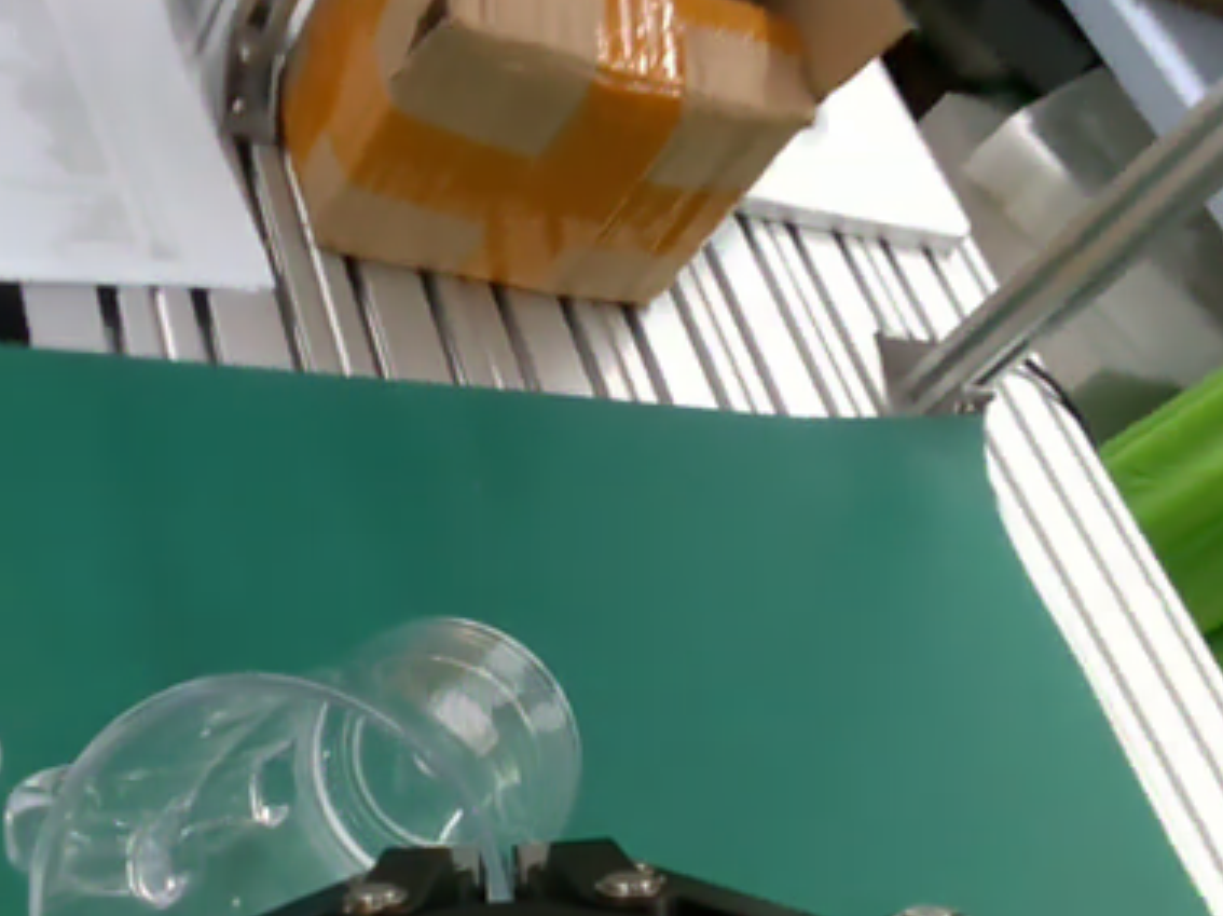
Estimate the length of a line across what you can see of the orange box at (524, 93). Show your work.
Real size ~ 25.6 cm
Opposite edges: (286, 93), (826, 93)
Size in the image = 826 - 286 = 540 px
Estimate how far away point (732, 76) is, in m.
0.662
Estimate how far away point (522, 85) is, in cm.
61.0
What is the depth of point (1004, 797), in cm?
68.3
